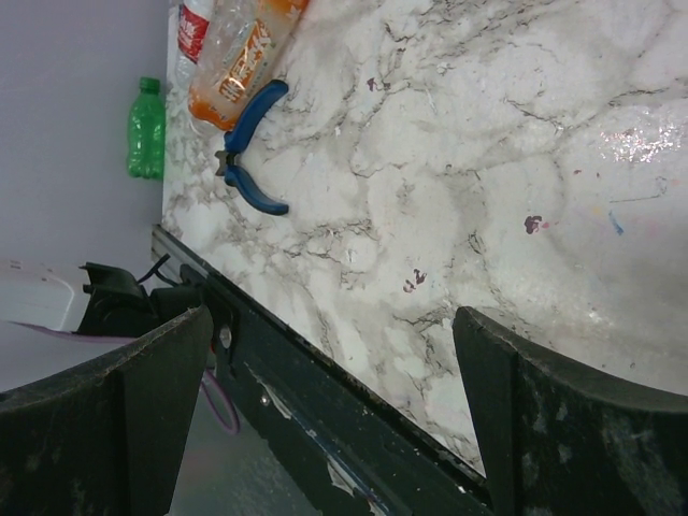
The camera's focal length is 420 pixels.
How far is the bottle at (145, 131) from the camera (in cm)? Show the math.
True size ≈ 15.8 cm
Endpoints: (145, 177), (147, 77)
Size in pixels = √((147 - 145)² + (177 - 77)²) = 100 px
Distance from the camera = focal length × true size / size in pixels = 420 × 15.8 / 100 = 66.4 cm
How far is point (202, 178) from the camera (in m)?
0.56
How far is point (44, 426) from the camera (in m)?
0.07
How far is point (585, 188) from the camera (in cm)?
18.1
